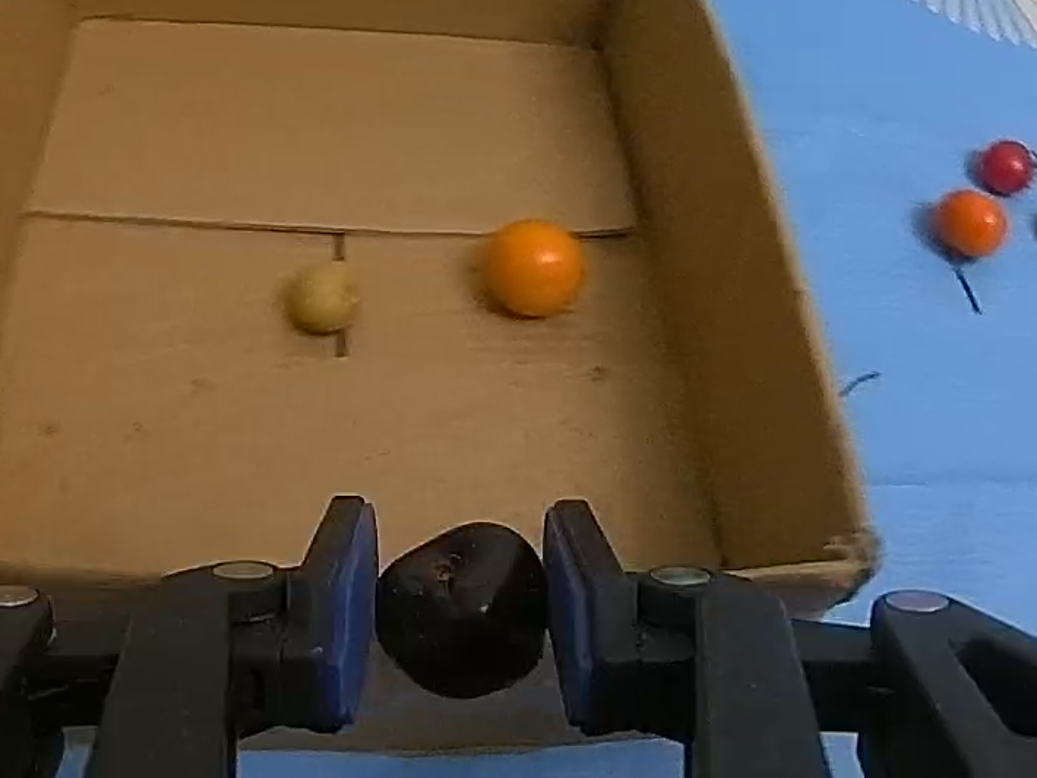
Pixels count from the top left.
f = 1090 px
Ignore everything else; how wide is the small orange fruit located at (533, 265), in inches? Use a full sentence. To grasp the small orange fruit located at (533, 265), the gripper must open about 1.6 inches.
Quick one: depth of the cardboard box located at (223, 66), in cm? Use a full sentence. The cardboard box located at (223, 66) is at a depth of 51.0 centimeters.
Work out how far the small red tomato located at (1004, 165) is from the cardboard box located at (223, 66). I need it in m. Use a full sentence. The segment joining the small red tomato located at (1004, 165) and the cardboard box located at (223, 66) has a length of 0.423 meters.
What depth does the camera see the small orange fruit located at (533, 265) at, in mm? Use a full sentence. The camera is separated from the small orange fruit located at (533, 265) by 422 millimeters.
